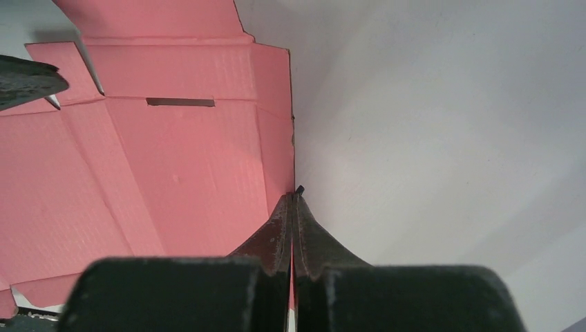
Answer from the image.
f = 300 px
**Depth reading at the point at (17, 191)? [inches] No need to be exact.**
7 inches

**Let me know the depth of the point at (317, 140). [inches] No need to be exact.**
7 inches

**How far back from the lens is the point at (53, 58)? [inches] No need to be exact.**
5 inches

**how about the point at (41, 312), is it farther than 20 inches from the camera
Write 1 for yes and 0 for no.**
0

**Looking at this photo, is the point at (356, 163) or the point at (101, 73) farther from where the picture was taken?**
The point at (356, 163)

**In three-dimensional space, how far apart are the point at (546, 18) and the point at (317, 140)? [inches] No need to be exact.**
5 inches

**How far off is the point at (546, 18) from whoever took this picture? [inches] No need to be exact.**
6 inches

